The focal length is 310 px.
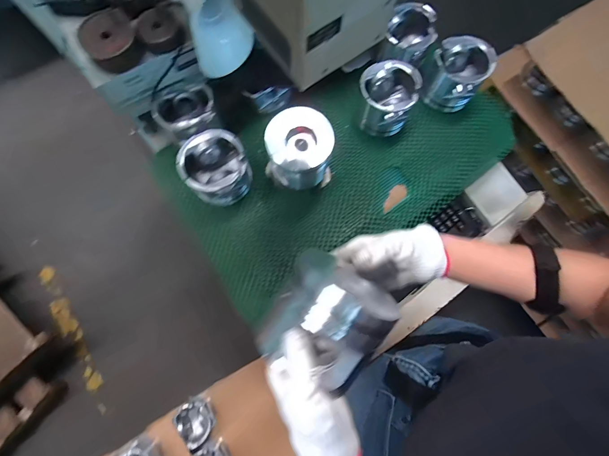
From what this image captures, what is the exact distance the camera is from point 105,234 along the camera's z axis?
1800 millimetres

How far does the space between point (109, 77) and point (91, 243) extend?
148.9cm

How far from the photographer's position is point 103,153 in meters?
1.866

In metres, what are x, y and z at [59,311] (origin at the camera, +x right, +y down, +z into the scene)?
(-1.029, 0.354, 1.324)

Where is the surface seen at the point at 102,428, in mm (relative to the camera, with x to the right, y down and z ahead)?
(-925, 918, 1437)

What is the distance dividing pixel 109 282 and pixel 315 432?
1.872 metres

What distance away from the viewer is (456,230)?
0.710m

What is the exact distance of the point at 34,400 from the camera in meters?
1.176

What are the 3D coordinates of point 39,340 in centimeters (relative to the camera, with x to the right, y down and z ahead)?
(-92.6, 39.4, 109.9)

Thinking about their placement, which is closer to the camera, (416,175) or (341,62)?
(341,62)

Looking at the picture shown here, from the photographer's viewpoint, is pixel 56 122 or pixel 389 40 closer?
pixel 389 40

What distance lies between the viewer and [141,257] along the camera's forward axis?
1.951 meters

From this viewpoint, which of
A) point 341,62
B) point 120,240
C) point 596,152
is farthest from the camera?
point 120,240

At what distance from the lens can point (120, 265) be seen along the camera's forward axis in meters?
1.845

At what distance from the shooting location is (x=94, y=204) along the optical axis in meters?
1.770

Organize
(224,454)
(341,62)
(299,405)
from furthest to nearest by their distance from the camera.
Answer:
(224,454), (341,62), (299,405)

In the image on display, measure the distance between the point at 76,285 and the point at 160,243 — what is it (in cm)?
52.9

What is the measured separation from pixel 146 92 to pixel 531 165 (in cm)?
103.4

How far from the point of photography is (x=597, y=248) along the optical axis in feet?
3.089

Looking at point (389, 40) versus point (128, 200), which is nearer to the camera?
point (389, 40)

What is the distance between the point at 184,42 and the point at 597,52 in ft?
3.534

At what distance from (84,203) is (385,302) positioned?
1.921 meters

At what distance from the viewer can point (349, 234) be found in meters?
0.608
